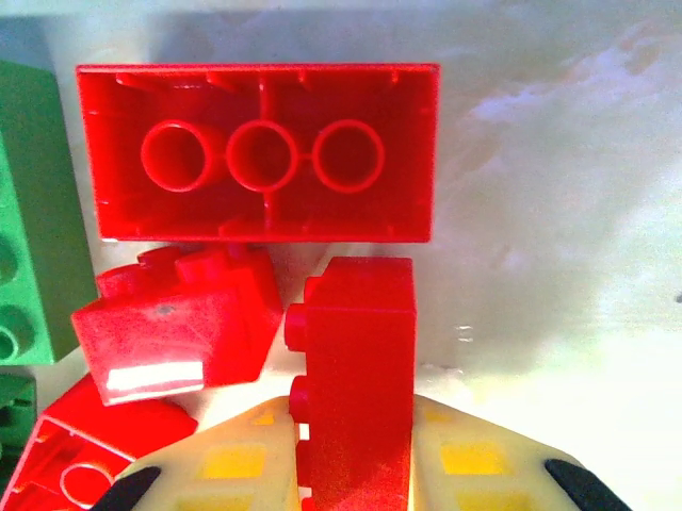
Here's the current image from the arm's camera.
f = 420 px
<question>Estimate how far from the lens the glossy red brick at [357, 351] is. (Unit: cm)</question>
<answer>7.6 centimeters.</answer>
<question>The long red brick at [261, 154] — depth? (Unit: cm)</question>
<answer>8.0 centimeters.</answer>
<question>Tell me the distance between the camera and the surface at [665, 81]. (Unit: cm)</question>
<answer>9.1 centimeters.</answer>
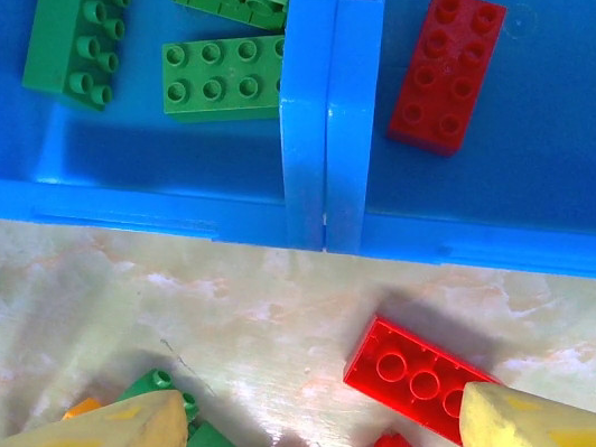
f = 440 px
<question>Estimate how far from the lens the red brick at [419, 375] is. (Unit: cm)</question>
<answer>18.6 centimeters.</answer>
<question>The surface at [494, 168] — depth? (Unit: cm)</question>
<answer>19.9 centimeters.</answer>
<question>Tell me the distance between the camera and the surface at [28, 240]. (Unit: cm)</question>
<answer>22.9 centimeters.</answer>
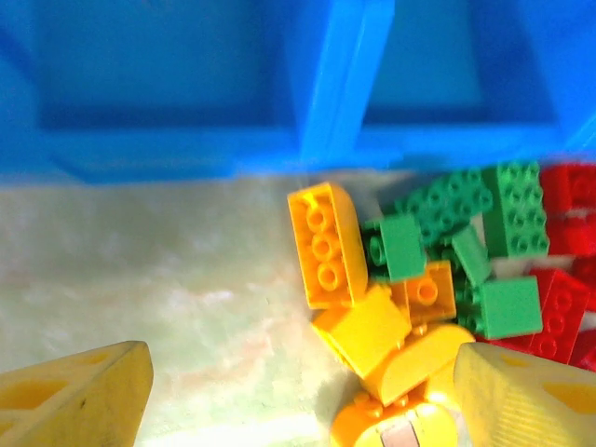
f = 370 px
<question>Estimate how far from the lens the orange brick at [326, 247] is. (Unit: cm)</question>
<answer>20.3 centimeters.</answer>
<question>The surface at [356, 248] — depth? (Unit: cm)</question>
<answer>19.5 centimeters.</answer>
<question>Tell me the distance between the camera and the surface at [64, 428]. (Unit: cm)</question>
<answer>6.2 centimeters.</answer>
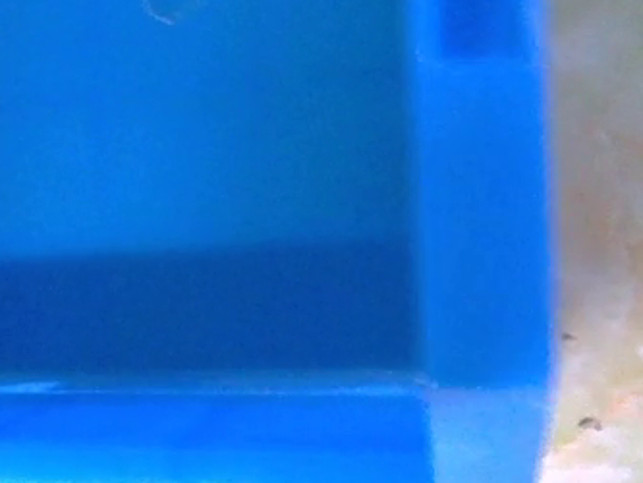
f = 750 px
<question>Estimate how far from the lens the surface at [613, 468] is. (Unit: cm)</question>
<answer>16.3 centimeters.</answer>
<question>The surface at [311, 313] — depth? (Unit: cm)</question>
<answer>17.4 centimeters.</answer>
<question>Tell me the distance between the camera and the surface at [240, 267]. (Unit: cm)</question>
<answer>17.8 centimeters.</answer>
